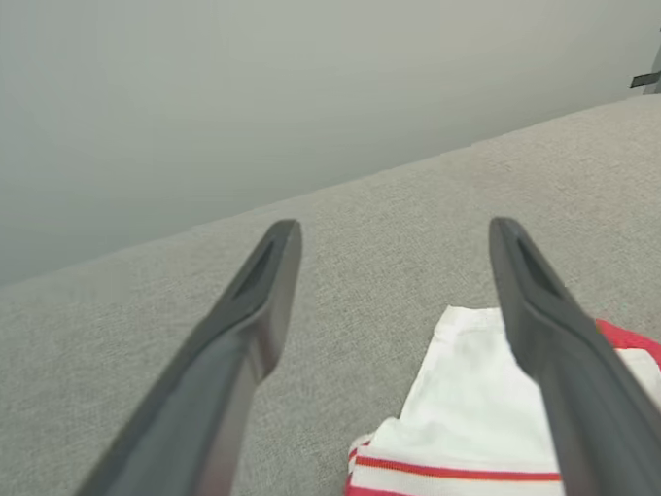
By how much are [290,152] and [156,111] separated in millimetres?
162

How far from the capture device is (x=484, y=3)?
539mm

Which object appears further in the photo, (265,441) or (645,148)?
(645,148)

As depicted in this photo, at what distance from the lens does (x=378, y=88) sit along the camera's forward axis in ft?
1.90

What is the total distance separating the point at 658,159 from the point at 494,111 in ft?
0.90

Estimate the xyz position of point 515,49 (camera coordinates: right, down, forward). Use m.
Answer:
(0.250, -0.269, 0.596)

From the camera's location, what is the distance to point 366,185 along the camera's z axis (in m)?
0.44

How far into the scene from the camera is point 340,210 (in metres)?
0.40

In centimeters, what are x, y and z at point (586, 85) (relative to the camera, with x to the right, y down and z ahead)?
(39.6, -25.2, 67.6)

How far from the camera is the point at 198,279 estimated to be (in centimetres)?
35.1

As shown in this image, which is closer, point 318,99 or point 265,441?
point 265,441

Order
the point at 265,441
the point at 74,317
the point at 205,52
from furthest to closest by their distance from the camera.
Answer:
the point at 205,52 > the point at 74,317 > the point at 265,441

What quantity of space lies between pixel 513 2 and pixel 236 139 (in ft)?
1.26

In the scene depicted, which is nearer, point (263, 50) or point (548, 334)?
point (548, 334)

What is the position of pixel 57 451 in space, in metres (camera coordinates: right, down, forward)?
(-0.140, 0.104, 0.265)

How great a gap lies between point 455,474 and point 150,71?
1.527ft

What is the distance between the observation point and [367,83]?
1.869 ft

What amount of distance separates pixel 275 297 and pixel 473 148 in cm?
44.1

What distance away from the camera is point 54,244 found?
23.68 inches

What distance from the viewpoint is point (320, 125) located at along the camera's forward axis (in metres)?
0.59

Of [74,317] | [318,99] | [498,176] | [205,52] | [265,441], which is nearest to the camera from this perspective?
[265,441]

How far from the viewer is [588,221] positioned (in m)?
0.36

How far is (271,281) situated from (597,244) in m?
0.33
